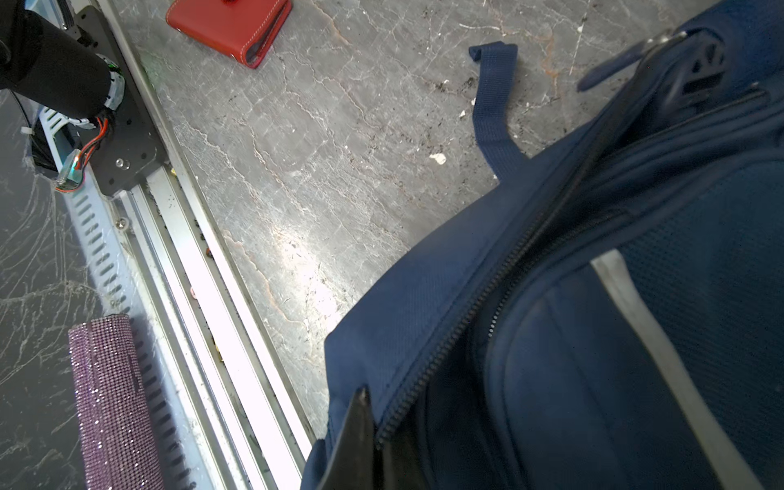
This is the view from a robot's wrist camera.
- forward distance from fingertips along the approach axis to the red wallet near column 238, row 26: 250 mm.
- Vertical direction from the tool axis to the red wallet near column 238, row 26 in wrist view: Up.
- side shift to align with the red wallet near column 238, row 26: Left 123 mm.
